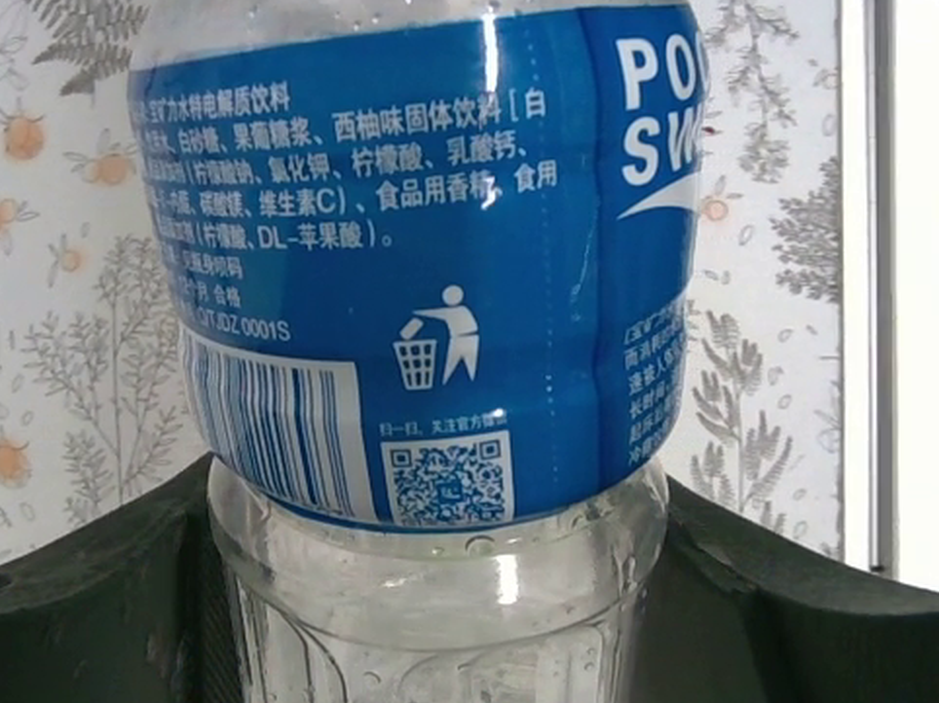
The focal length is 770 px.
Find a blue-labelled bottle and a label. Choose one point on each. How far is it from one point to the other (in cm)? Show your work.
Blue-labelled bottle: pixel (417, 98), depth ≈ 5.9 cm
Label: pixel (425, 228), depth ≈ 6.3 cm
Offset across the image ≈ 1.0 cm
Depth offset = 6.3 - 5.9 = 0.4 cm
Total distance = sqrt(offset across the image^2 + depth offset^2) = sqrt(1.0^2 + 0.4^2) = 1.1 cm
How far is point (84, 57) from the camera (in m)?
0.324
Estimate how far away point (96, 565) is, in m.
0.083
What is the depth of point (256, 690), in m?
0.102
